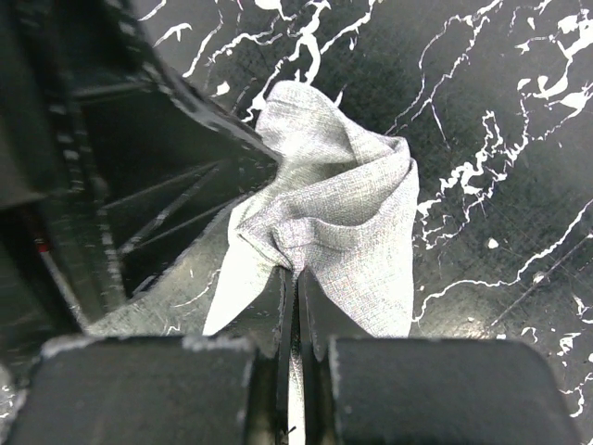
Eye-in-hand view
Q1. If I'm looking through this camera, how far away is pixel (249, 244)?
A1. 14 centimetres

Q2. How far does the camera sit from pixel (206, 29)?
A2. 18 centimetres

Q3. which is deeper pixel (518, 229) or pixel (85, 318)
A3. pixel (518, 229)

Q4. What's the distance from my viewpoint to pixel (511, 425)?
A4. 3 centimetres

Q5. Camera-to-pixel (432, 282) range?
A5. 18 centimetres

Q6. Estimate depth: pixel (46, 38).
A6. 5 centimetres

